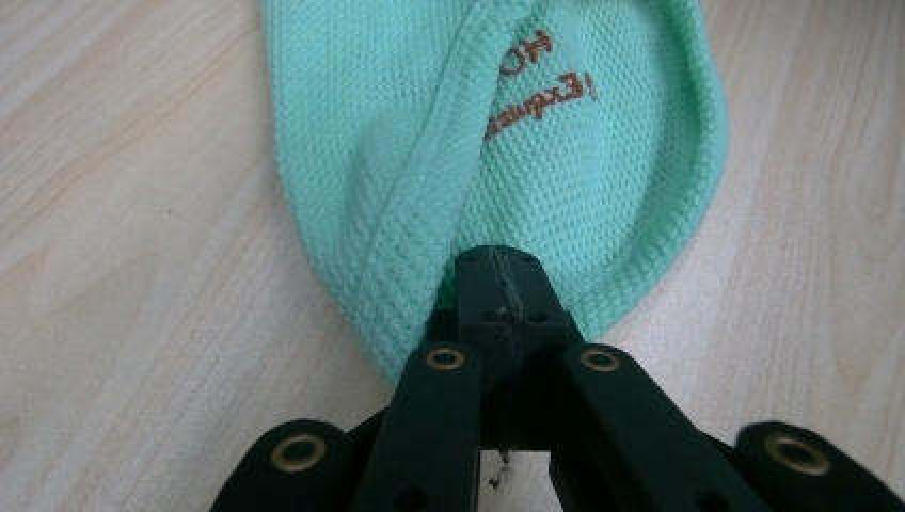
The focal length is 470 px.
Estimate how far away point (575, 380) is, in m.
0.07
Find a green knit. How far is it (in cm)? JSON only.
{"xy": [494, 122], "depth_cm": 10.8}
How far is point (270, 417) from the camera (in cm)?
10.1
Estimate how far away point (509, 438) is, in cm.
7.8
